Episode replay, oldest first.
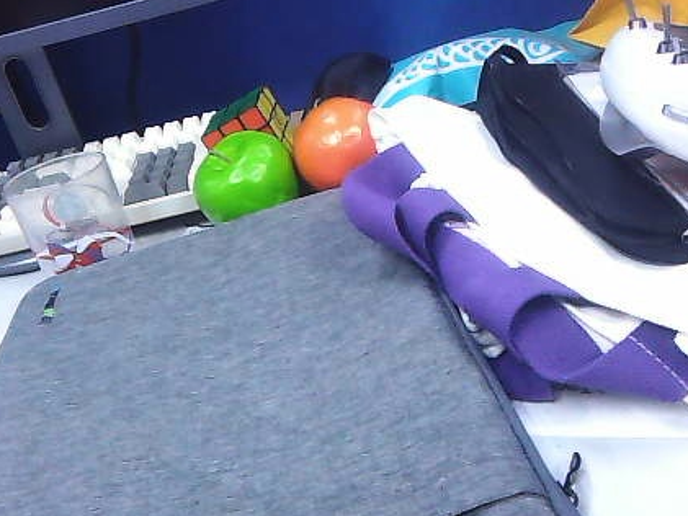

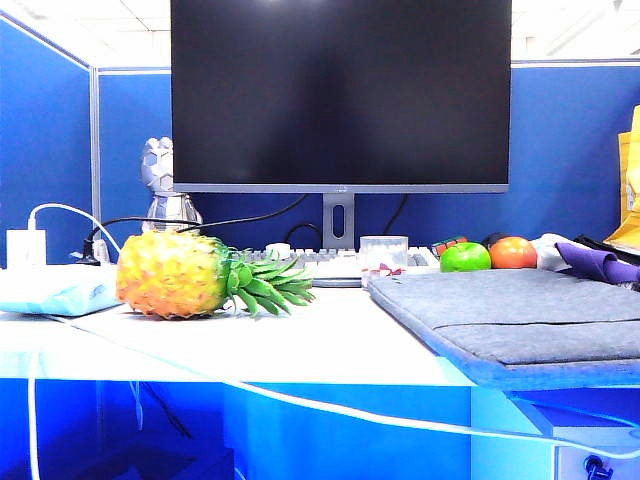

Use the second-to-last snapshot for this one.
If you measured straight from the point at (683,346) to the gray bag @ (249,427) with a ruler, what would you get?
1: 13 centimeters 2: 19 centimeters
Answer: 2: 19 centimeters
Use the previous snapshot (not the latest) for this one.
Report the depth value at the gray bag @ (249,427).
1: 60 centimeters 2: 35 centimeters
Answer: 2: 35 centimeters
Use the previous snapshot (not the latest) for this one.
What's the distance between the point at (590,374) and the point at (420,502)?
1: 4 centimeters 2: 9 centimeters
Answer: 2: 9 centimeters
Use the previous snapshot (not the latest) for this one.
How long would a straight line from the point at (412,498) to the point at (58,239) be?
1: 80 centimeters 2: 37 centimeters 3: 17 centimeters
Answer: 2: 37 centimeters
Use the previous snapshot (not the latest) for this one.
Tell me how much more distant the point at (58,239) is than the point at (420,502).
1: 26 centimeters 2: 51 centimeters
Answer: 1: 26 centimeters
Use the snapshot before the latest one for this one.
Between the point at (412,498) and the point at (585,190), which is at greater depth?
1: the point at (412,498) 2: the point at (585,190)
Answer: 2: the point at (585,190)
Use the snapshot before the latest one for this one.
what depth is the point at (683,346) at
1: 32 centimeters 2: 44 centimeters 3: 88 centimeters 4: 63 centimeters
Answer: 1: 32 centimeters
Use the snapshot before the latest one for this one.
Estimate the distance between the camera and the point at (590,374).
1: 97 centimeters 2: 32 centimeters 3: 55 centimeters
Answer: 2: 32 centimeters
